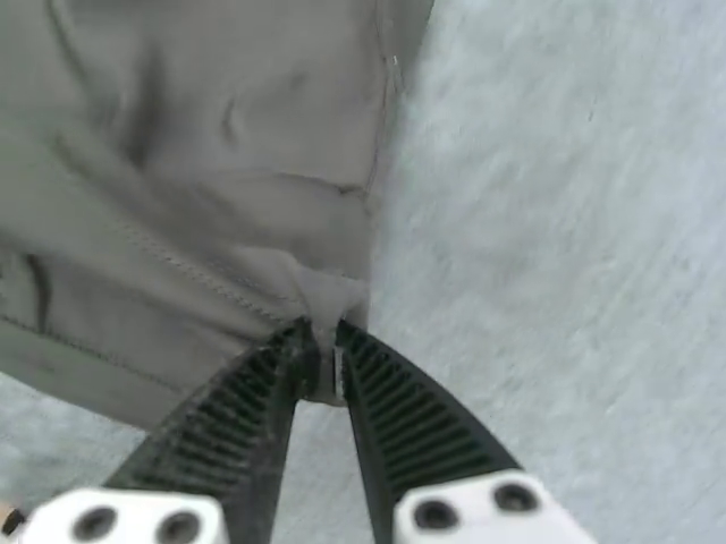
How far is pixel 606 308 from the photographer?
267 mm

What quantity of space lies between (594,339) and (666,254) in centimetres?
6.0

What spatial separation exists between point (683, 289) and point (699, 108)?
0.313ft

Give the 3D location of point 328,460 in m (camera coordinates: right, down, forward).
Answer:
(-0.013, 0.089, 0.233)

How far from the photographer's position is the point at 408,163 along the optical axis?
0.718 feet

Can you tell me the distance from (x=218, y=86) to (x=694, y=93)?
23.3cm

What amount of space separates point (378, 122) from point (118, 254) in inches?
4.22

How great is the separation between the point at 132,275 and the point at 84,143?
0.155 feet

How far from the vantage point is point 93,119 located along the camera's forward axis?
0.17 metres

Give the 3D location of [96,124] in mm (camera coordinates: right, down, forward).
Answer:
(-87, -47, 174)

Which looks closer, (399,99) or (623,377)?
(399,99)

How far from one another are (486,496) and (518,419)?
202mm

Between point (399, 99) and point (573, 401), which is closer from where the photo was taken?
point (399, 99)

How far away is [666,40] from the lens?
24.9 cm

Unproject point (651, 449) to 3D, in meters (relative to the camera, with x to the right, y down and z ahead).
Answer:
(0.170, 0.107, 0.298)

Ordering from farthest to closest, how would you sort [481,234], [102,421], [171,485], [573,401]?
[573,401] → [481,234] → [102,421] → [171,485]

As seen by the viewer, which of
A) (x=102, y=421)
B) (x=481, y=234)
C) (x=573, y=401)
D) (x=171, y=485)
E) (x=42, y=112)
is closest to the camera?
(x=171, y=485)

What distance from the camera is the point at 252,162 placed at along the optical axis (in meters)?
0.19

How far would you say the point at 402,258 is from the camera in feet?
0.74

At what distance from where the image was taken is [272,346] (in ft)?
0.39

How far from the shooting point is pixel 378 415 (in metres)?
0.10

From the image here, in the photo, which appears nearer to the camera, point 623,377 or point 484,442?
point 484,442

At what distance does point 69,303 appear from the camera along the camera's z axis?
18.2 centimetres
